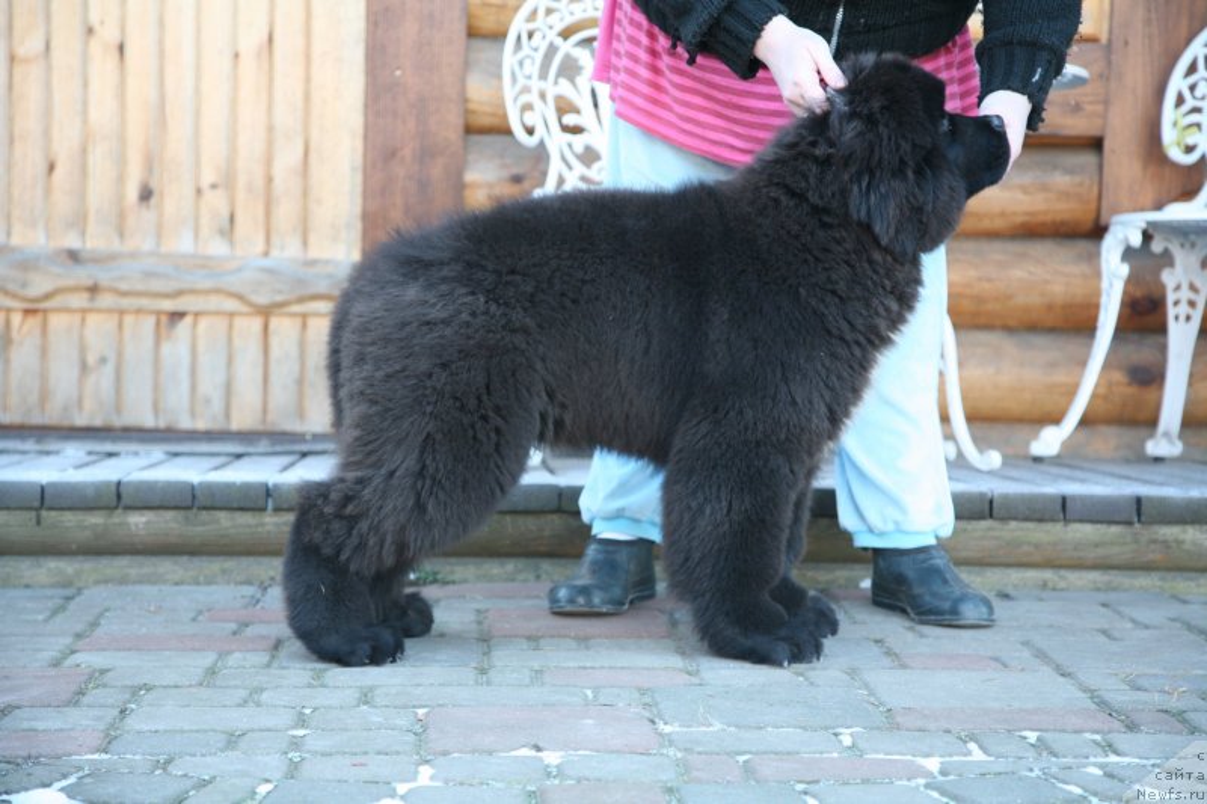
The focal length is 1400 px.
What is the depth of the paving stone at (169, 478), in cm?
387.3
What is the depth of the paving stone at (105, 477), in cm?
385.9
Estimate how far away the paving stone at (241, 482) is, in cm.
388.3
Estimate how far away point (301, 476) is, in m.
3.900
